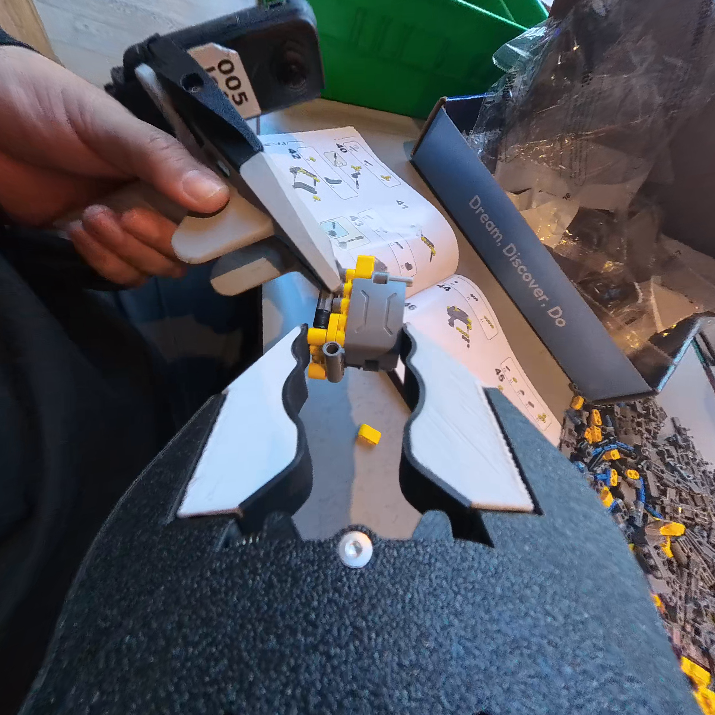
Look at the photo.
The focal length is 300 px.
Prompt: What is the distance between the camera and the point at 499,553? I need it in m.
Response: 0.052

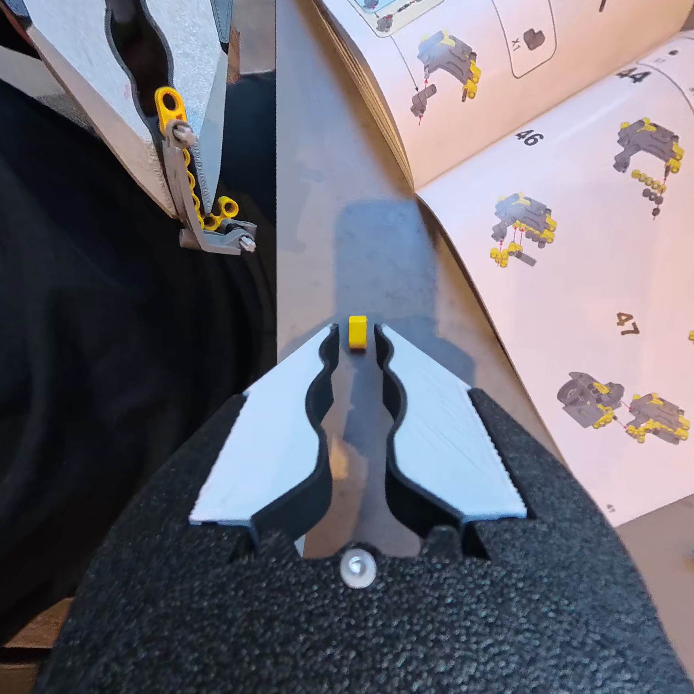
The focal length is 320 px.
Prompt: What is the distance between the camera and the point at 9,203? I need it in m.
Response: 0.147

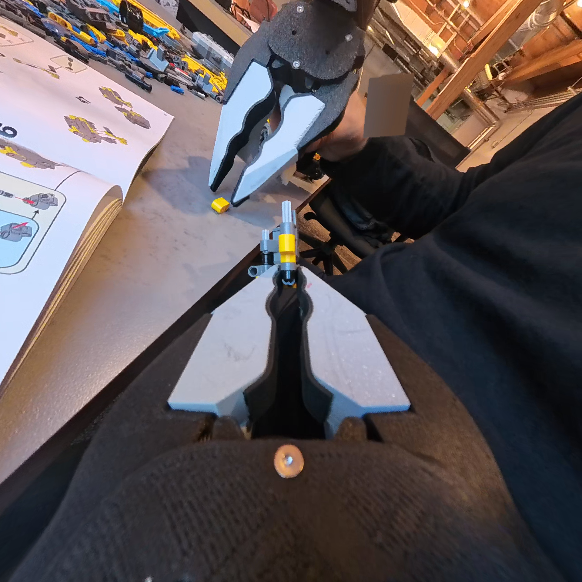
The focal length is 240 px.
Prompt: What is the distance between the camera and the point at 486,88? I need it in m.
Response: 4.581

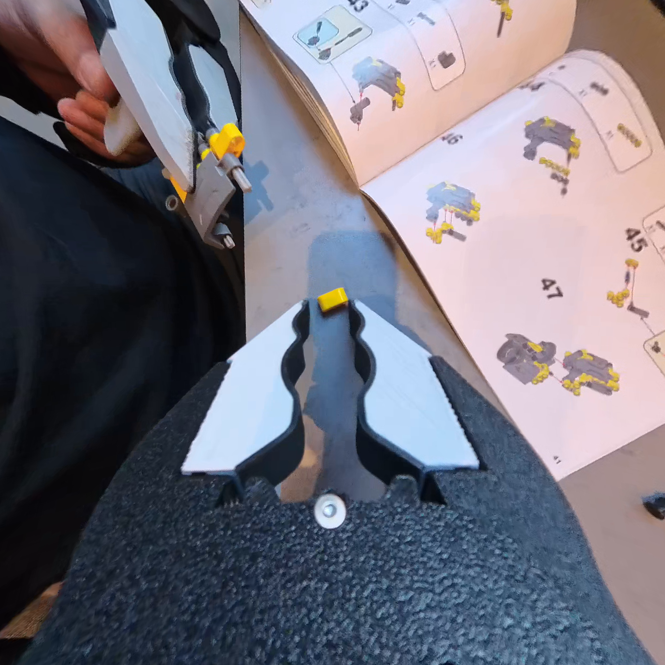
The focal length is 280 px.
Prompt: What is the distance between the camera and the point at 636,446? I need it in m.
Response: 0.134

